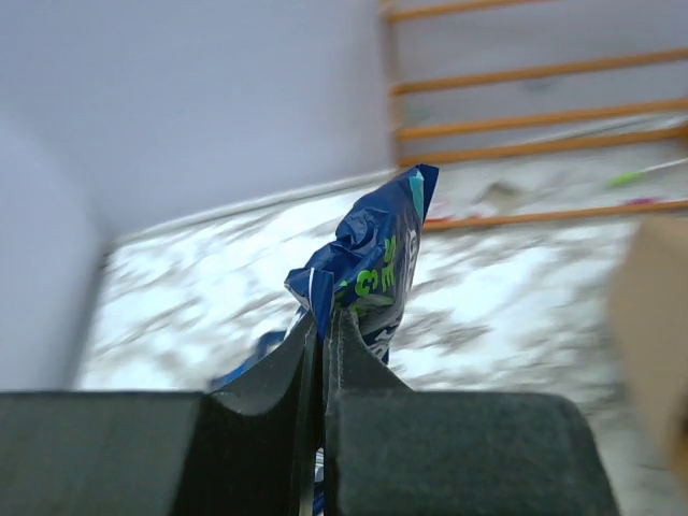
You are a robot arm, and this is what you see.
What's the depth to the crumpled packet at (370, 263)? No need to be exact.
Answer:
~143 millimeters
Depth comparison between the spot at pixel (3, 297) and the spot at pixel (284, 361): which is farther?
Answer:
the spot at pixel (3, 297)
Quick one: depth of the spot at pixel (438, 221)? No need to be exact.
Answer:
~631 millimeters
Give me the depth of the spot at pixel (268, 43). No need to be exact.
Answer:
~583 millimeters
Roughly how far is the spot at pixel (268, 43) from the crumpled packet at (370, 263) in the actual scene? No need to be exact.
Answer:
~549 millimeters
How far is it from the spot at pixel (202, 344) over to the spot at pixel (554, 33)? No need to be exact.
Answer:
~685 millimeters
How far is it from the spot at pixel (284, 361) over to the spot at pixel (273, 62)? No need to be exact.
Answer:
~604 millimeters
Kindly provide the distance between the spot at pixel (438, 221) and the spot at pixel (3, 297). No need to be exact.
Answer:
~584 millimeters
